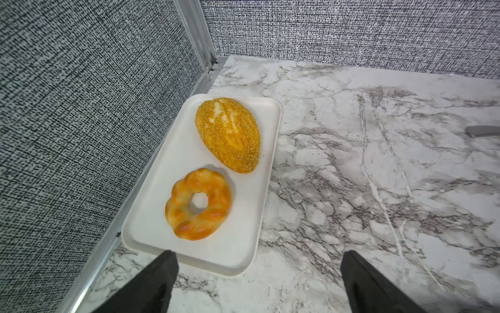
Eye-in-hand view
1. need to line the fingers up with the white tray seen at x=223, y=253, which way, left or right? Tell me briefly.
For the white tray seen at x=223, y=253, it's left.
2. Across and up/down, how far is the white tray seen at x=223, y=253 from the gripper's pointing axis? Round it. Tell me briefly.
Shift 5 cm left and 14 cm down.
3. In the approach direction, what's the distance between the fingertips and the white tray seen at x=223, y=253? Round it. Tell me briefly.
Around 10 cm forward.
